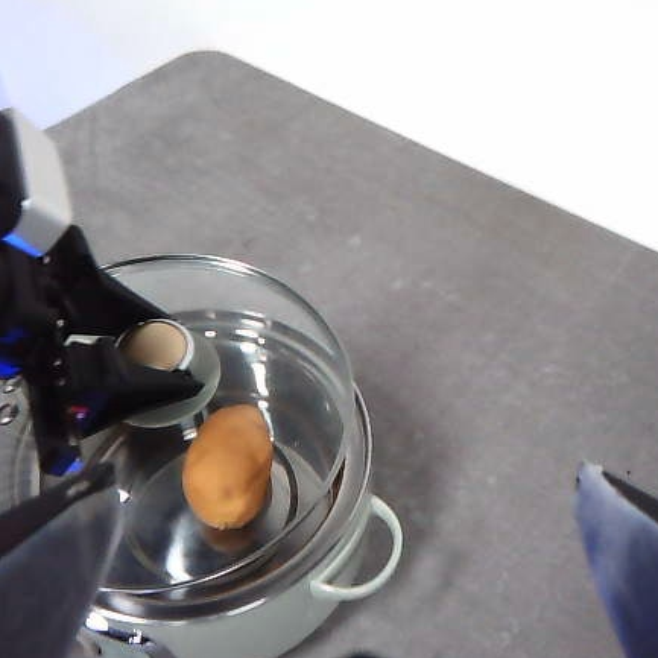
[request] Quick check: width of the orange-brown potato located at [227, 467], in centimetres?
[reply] Best guess: 6.1 centimetres.
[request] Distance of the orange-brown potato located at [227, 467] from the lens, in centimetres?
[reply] About 48.3 centimetres from the camera.
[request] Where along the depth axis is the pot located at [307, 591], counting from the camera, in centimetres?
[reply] Looks like 42.4 centimetres.
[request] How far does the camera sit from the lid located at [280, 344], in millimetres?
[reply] The lid located at [280, 344] sits about 514 millimetres away.
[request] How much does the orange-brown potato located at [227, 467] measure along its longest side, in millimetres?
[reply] Roughly 87 millimetres at its longest.
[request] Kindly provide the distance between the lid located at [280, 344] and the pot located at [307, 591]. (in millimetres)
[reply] 180 millimetres
